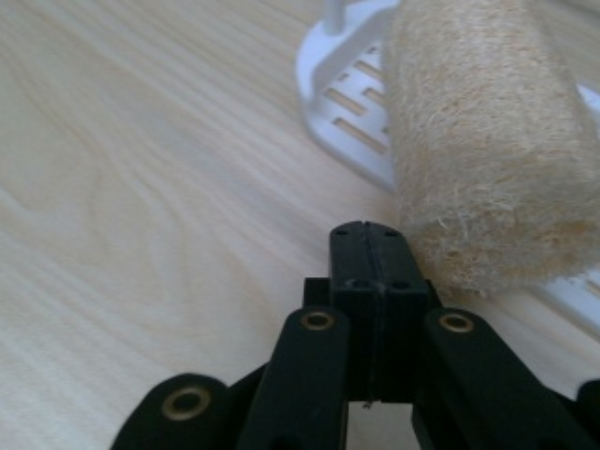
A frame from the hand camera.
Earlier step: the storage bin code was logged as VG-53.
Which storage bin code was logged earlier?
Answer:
VG-53
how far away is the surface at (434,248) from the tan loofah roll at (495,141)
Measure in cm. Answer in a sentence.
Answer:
The real-world distance between the tan loofah roll at (495,141) and the surface at (434,248) is approximately 2.9 cm.
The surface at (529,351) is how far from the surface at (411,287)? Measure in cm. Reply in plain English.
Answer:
Straight-line distance, the surface at (411,287) to the surface at (529,351): 6.5 cm.
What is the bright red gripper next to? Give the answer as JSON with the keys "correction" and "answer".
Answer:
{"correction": "The gripper is black, not bright red.", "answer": "It is next to a tan, fibrous loofah."}
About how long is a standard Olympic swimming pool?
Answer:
50 metres
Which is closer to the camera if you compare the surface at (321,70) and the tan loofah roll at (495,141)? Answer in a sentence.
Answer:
Between the surface at (321,70) and the tan loofah roll at (495,141), the one that comes first in depth is the tan loofah roll at (495,141).
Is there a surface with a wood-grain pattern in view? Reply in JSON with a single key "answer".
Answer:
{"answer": "yes"}
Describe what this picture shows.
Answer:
A black gripper with its jaws closed is next to a tan loofah resting on a white slotted rack, on a pale wood-grain surface.
